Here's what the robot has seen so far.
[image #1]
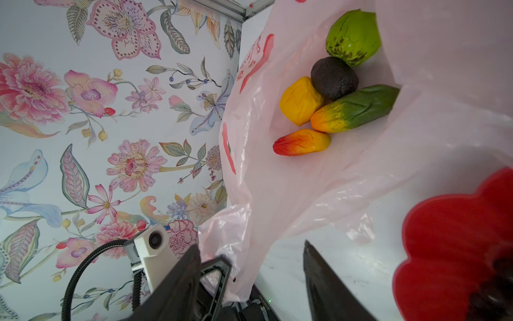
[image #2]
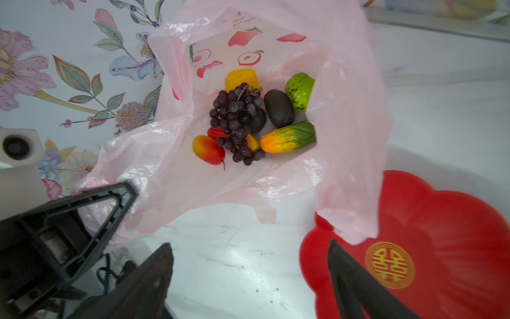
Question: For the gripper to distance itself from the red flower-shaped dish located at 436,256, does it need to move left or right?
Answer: left

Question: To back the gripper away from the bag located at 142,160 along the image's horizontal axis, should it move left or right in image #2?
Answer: right

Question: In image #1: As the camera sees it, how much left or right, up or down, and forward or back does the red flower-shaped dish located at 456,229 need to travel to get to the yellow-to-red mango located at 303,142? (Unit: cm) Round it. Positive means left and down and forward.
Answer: [12, -9, 14]

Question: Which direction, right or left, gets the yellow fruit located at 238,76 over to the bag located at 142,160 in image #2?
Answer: left

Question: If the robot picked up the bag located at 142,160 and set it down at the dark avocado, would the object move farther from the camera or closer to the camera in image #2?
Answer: farther

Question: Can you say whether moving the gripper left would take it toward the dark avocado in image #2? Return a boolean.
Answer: false

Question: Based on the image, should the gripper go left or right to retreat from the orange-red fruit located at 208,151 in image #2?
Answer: right

